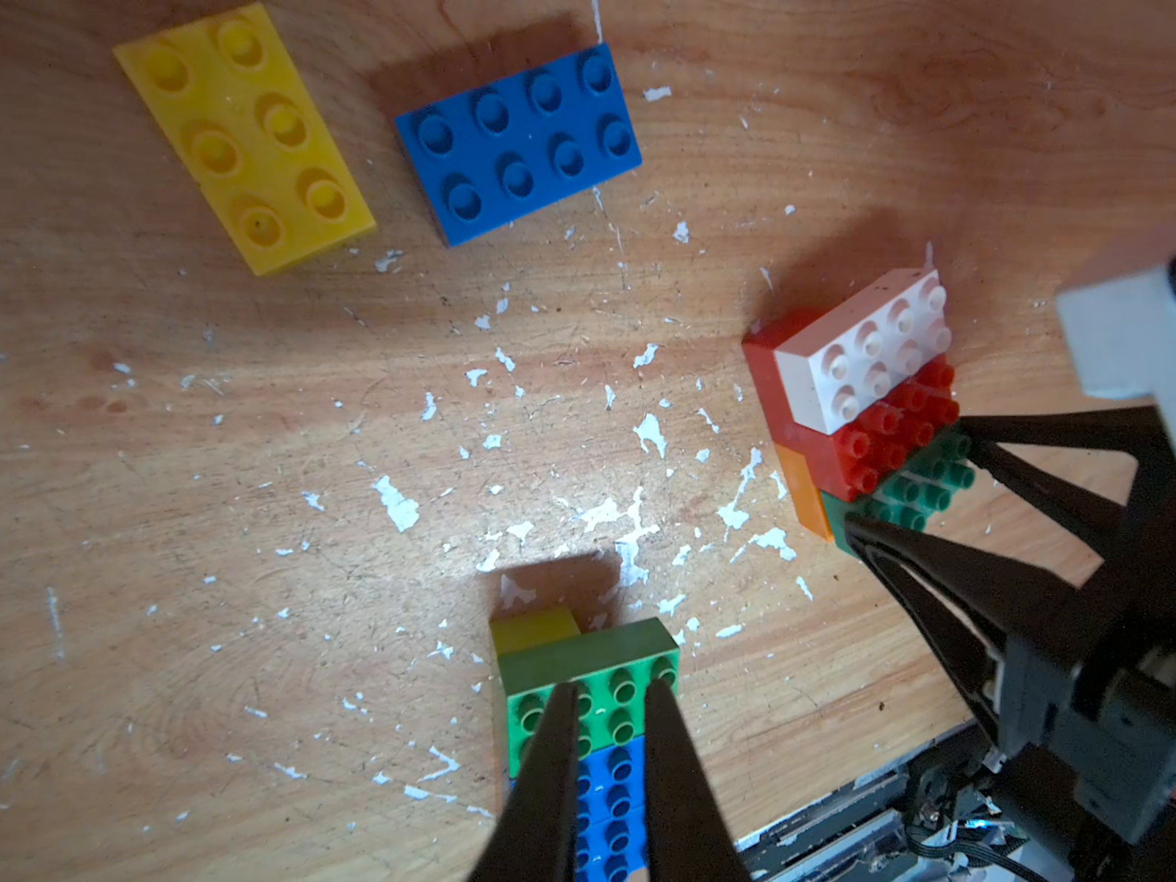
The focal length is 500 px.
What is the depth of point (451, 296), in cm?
15.9
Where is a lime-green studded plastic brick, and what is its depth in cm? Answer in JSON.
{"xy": [614, 659], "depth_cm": 17.5}
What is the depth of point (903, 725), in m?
0.328
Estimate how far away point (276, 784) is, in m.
0.175
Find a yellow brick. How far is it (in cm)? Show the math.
Location: (213, 75)
Edges: (187, 168), (313, 103)
Span in pixels = √((313 - 187)² + (168 - 103)²) = 142 px
Real span ≈ 3.1 cm
Depth = focal length × real span / span in pixels = 500 × 3.1 / 142 = 10.9 cm
